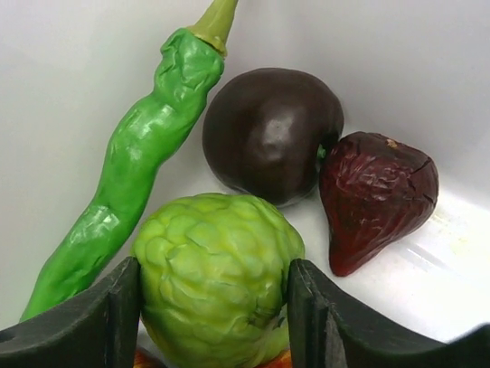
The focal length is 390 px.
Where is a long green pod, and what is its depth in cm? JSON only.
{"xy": [154, 128], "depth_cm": 14.2}
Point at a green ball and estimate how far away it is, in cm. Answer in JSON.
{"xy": [217, 246], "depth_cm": 12.8}
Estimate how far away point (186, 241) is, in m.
0.130
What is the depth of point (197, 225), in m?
0.133
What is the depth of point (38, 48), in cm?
11.8
